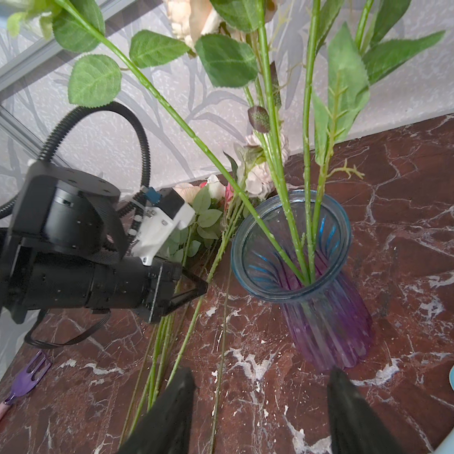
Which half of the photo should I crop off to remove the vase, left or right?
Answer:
Right.
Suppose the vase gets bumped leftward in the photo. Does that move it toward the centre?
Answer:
Yes.
